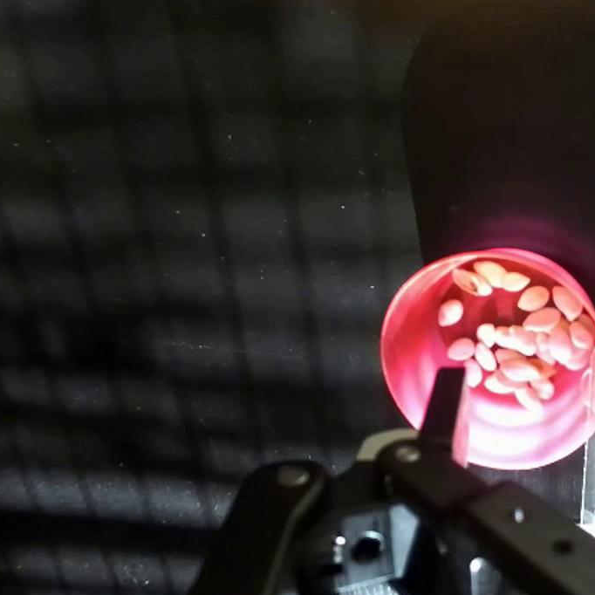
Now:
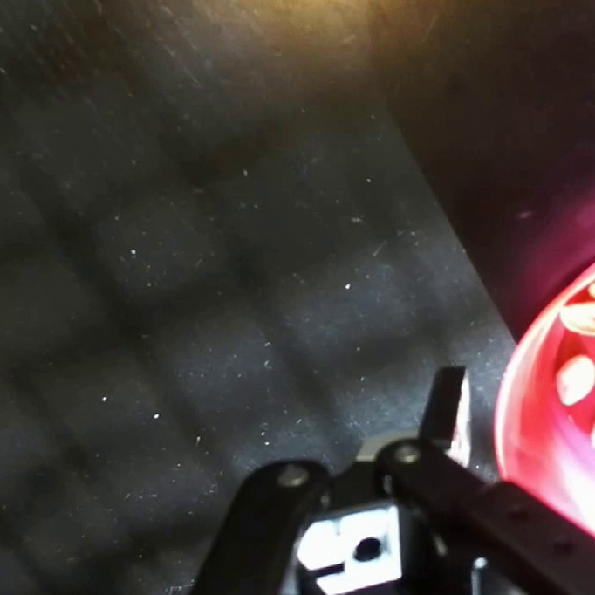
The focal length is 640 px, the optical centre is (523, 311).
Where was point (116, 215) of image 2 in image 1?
[227, 112]
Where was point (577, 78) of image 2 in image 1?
[507, 148]
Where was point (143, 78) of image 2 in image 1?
[273, 47]
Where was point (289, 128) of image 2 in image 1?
[343, 107]
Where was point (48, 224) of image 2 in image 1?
[186, 101]
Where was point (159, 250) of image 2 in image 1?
[243, 142]
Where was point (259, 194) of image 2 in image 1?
[312, 136]
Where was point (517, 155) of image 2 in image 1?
[461, 175]
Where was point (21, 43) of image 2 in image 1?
[214, 0]
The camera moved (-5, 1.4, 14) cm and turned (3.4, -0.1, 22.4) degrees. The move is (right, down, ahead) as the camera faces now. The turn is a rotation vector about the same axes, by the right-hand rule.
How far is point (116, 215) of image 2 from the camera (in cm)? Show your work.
Same point in image 1: (227, 112)
Lens distortion: small
Without the rotation = (227, 112) rotated by (-3.4, 0.1, -22.4) degrees = (186, 277)
Disparity in x = 186 - 116 = 70 px
Pixels from centre = 186 - 523 = -337 px
Depth = (focal length * move right - pixels from centre * move ahead) / disparity = (640 * (-5) - (-337) * 14) / 70 = (-3200 - (-4718)) / 70 = 1518 / 70 = 21.7 cm
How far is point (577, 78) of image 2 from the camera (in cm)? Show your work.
Same point in image 1: (507, 148)
Lens distortion: small
Without the rotation = (507, 148) rotated by (-3.4, 0.1, -22.4) degrees = (455, 205)
Disparity in y = 205 - 78 = 127 px
Pixels from centre = 205 - 311 = -106 px
Depth = (focal length * move down - pixels from centre * move ahead) / disparity = (640 * 1.4 - (-106) * 14) / 127 = (896 - (-1484)) / 127 = 2380 / 127 = 18.7 cm
